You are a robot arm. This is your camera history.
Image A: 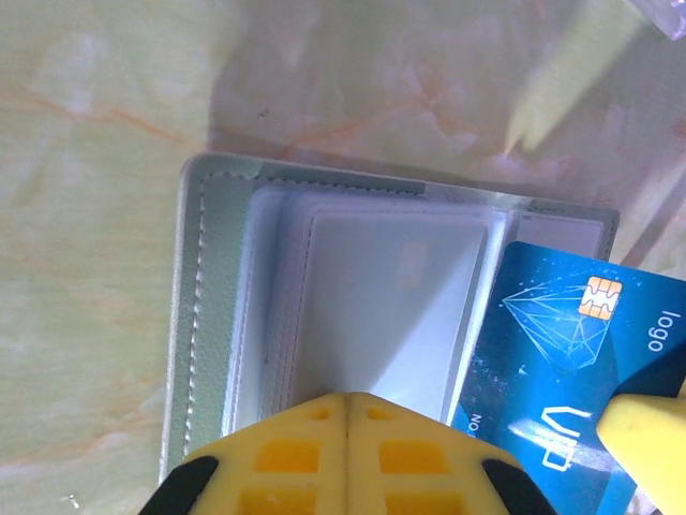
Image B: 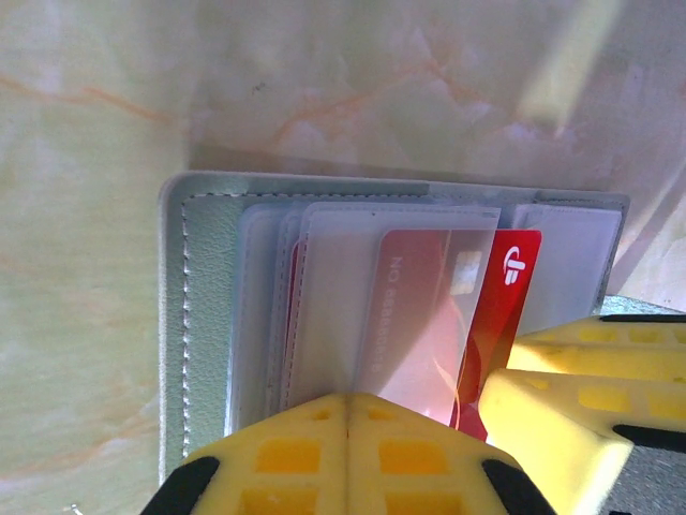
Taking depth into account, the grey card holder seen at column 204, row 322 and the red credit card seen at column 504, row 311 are 0.08m apart.
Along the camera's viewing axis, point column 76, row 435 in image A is 0.08m out.
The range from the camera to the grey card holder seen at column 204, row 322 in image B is 0.08m.
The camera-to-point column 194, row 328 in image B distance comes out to 0.08m.
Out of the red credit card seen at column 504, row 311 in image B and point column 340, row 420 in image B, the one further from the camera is the red credit card seen at column 504, row 311 in image B.
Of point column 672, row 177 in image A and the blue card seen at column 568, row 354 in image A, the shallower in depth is the blue card seen at column 568, row 354 in image A.
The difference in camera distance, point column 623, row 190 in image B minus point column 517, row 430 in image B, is 0.05m.
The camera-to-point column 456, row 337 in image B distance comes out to 0.11m.
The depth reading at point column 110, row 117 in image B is 0.06m.
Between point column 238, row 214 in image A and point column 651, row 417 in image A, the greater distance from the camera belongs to point column 651, row 417 in image A.
